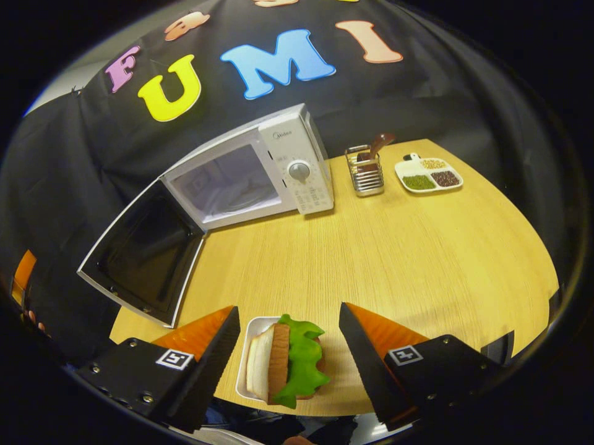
Is pixel (305, 96) out past 12 inches from the camera? (Y/N) -> Y
Pixel (120, 267) is how far from the camera? A rough figure will do. Tell me briefly. -> Looks like 10 inches.
Report the depth value at pixel (151, 242). A rough figure will do. Tell me briefly. -> 13 inches.
